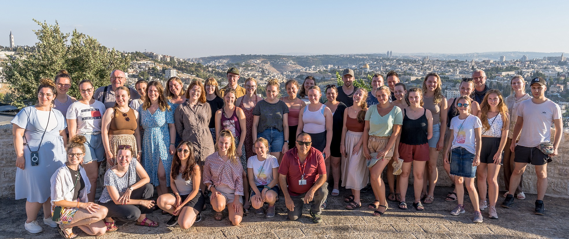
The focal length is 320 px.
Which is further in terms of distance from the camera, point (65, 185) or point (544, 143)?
point (544, 143)

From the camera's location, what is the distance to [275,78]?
4496 mm

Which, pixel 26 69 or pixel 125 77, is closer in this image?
pixel 125 77

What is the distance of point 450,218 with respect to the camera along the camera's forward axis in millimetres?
3701

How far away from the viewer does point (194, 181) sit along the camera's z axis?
11.8ft

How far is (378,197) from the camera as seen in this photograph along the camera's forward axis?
3846mm

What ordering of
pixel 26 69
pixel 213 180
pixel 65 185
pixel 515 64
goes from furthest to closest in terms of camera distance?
1. pixel 515 64
2. pixel 26 69
3. pixel 213 180
4. pixel 65 185

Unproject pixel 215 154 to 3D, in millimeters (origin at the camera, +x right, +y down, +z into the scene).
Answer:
(-791, 404, 3697)

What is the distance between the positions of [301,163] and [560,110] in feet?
10.3

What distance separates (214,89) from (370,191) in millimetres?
2617

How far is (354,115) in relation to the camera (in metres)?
4.02

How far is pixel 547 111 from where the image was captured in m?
3.88

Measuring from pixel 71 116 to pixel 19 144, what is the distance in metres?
0.53

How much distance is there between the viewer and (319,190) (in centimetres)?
364

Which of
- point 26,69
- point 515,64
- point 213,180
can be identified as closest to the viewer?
point 213,180

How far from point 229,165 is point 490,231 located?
2.88 meters

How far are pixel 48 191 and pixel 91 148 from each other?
582mm

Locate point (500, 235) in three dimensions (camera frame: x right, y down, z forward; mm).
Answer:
(2204, 1186, 3314)

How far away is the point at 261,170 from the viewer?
145 inches

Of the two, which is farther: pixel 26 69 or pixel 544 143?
pixel 26 69

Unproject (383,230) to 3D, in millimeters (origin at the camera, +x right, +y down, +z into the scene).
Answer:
(1029, 1154, 3385)

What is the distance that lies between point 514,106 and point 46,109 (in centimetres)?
564

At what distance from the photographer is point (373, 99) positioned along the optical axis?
471cm
